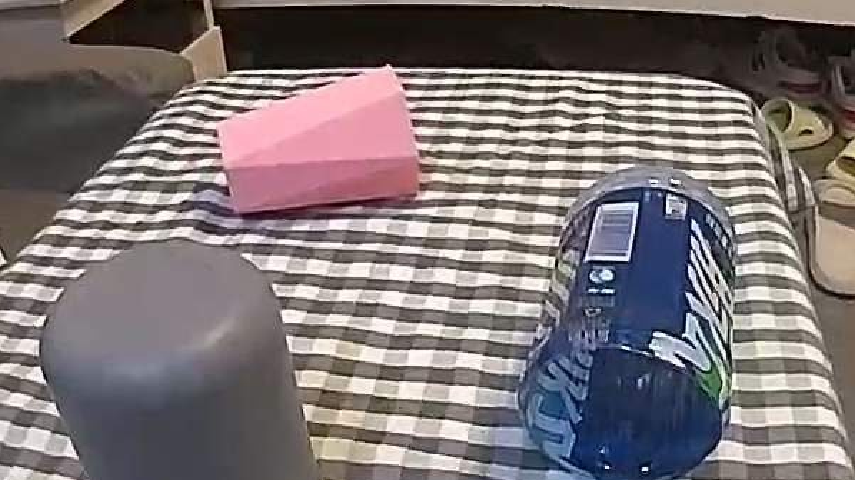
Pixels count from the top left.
approx. length of the pink block at pixel (338, 143) ... 10 cm
the pink block at pixel (338, 143) width estimate ... 6 cm
farther of the pink block at pixel (338, 143) and the blue bottle pack at pixel (624, 395) ... the pink block
